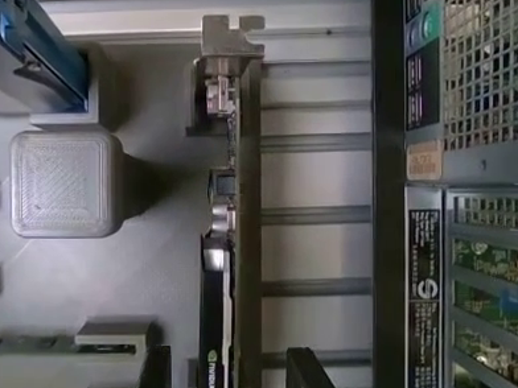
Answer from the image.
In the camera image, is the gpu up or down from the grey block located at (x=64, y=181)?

down

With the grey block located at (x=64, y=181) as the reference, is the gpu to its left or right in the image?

right

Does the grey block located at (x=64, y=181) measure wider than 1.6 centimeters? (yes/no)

yes

